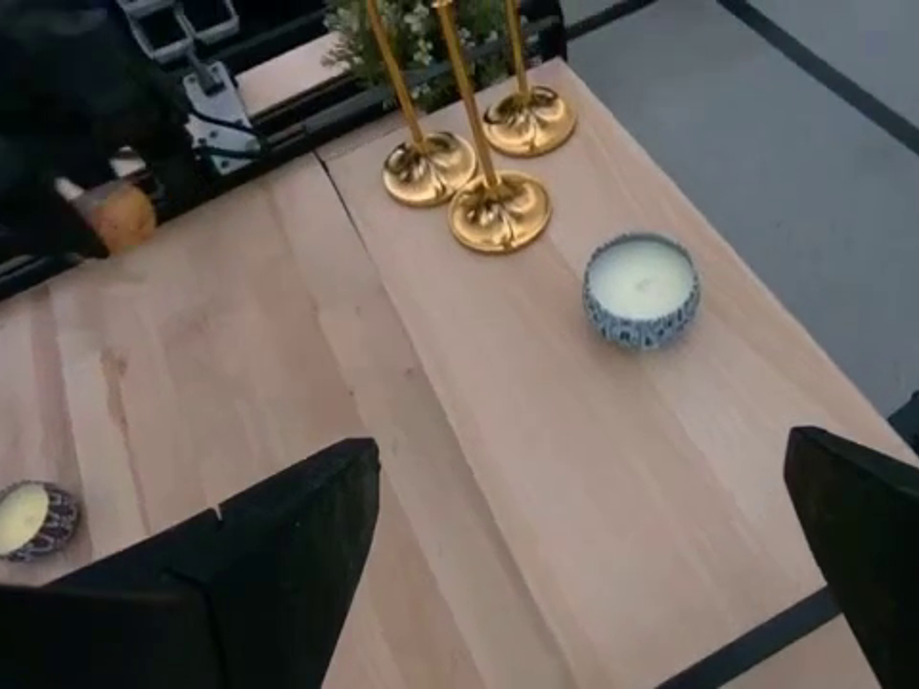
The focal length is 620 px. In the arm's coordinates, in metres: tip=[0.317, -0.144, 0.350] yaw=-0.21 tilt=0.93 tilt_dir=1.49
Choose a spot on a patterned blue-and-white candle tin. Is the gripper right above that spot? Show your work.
Patterned blue-and-white candle tin: pixel (642, 278)
Spot straight below the gripper: (619, 625)
Error right in the image ≈ 0.026 m
Error up in the image ≈ 0.166 m
Image right, in the arm's axes = (cos(yaw), sin(yaw)) = (cos(-0.21), sin(-0.21)) = (0.978, -0.208)
Image up, in the arm's axes = (-sin(yaw), cos(yaw)) = (0.208, 0.978)
Move = error right · image right + error up · image up = 0.026 · (0.978, -0.208) + 0.166 · (0.208, 0.978) = (0.060, 0.157) m
New position = tip + move = (0.317, -0.144) + (0.060, 0.157) = (0.377, 0.013) m
Length of the move = √(0.060² + 0.157²) = 0.168 m
Lined up (within 0.02 m)? 0.168 ≥ 0.02, so no
